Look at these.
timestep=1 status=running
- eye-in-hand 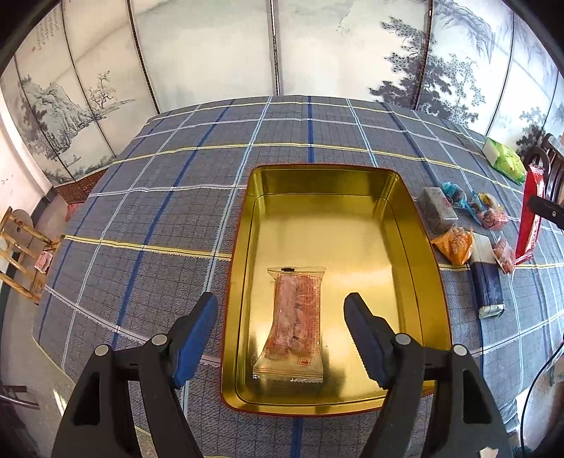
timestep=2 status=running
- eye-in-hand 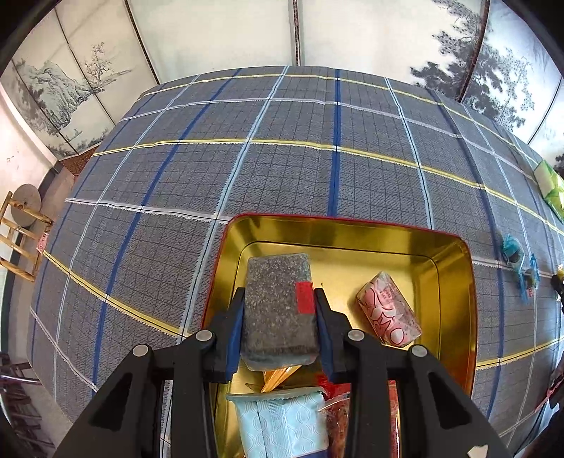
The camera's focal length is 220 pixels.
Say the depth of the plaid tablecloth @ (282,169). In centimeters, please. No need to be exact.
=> Roughly 22 centimeters.
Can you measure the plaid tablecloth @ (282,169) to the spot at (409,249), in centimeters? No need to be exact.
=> Roughly 14 centimeters.
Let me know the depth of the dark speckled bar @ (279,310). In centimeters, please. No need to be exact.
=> Roughly 10 centimeters.
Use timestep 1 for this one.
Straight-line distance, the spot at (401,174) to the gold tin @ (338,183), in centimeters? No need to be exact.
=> Roughly 13 centimeters.
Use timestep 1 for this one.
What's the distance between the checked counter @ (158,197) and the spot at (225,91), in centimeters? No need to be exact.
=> Roughly 57 centimeters.
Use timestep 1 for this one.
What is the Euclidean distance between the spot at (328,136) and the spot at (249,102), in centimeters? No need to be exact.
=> Roughly 27 centimeters.
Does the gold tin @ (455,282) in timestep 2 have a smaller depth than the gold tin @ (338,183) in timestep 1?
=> Yes.
